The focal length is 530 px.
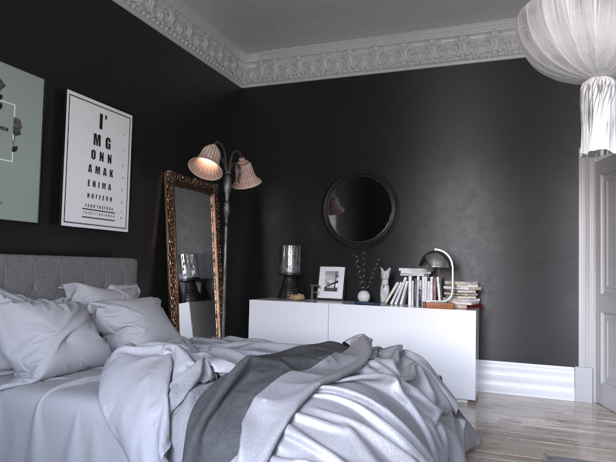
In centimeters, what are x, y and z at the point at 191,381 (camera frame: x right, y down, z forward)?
(-57, 68, 262)

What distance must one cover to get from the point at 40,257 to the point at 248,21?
3.46 metres

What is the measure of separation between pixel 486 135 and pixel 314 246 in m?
2.29

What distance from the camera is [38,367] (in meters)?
2.98

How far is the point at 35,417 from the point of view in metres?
2.73

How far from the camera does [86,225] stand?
4.29m

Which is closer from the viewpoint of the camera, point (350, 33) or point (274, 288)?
point (350, 33)

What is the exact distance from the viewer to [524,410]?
4.86 meters

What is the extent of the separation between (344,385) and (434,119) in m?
4.02

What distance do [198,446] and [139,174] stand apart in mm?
3306

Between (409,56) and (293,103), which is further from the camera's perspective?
(293,103)

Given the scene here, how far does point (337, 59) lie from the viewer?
6.33 meters

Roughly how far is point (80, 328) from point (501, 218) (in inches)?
167

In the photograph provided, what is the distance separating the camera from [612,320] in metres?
4.95

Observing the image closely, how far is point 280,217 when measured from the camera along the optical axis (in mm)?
6543

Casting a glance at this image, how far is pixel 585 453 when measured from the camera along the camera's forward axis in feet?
12.3

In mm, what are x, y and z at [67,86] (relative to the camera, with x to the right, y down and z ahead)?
(-1842, -1183, 4078)

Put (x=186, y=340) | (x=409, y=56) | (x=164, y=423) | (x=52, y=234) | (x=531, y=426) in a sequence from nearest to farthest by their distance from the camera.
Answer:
(x=164, y=423) < (x=186, y=340) < (x=52, y=234) < (x=531, y=426) < (x=409, y=56)

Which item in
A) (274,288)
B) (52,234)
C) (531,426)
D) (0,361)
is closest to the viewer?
(0,361)

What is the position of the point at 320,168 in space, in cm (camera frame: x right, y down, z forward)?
(15, -87, 639)

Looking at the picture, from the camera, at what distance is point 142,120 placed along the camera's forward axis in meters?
5.01

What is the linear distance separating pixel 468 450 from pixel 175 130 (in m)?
4.01

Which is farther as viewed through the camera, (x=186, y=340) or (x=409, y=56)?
(x=409, y=56)
